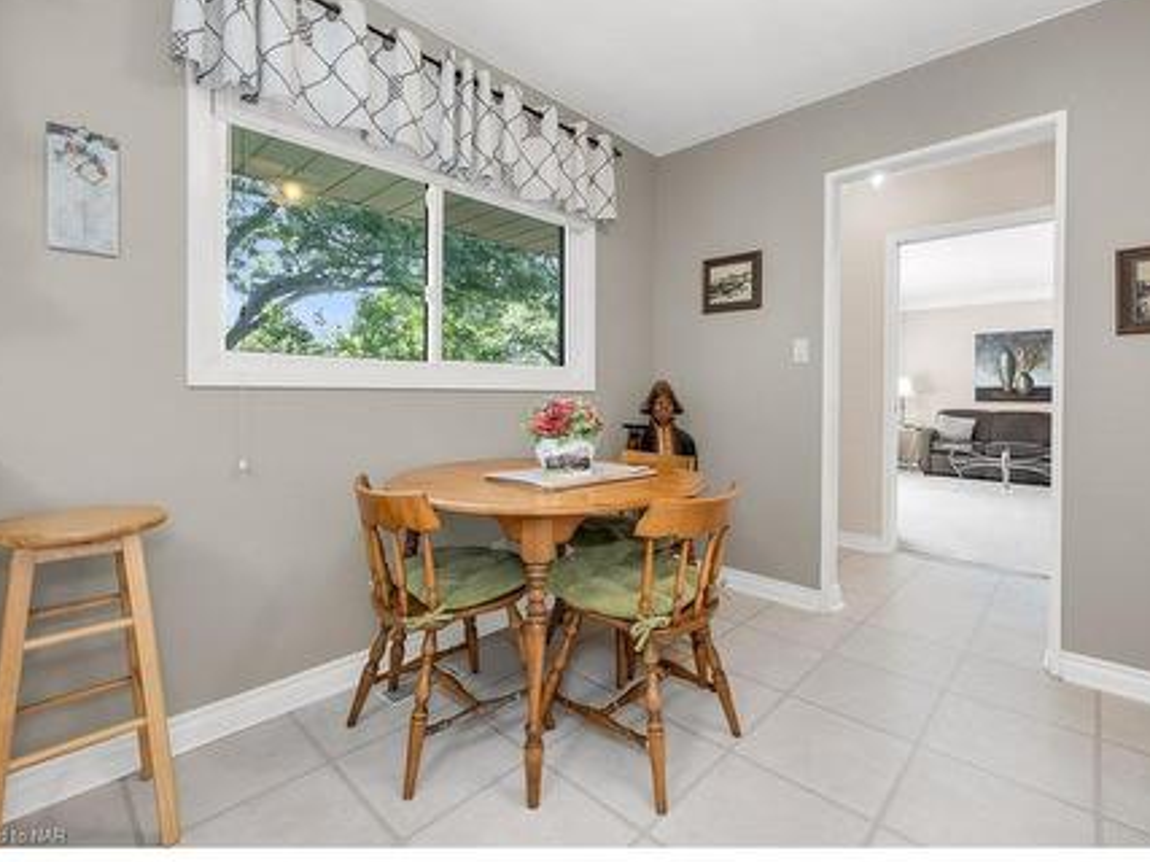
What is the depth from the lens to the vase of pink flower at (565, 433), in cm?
183.8
